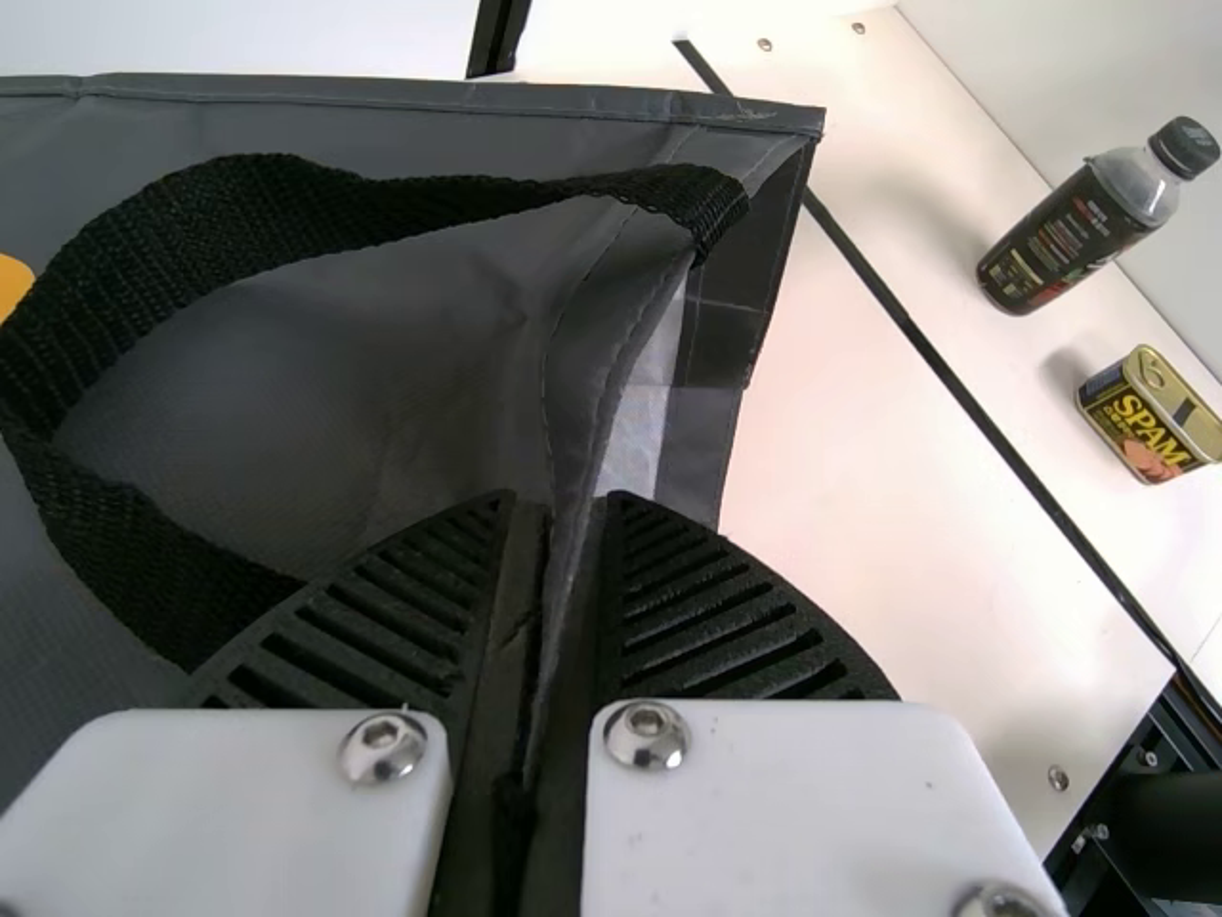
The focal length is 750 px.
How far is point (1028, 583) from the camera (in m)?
0.48
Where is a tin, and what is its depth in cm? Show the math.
Location: (1138, 402)
Opposite edges: (1109, 367), (1196, 468)
Span in the image = √((1196 - 1109)² + (468 - 367)²) = 133 px
Actual span ≈ 9.4 cm
Distance = focal length × actual span / span in the image = 750 × 9.4 / 133 = 53.0 cm
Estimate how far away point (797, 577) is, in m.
0.43
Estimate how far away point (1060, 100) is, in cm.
68.0
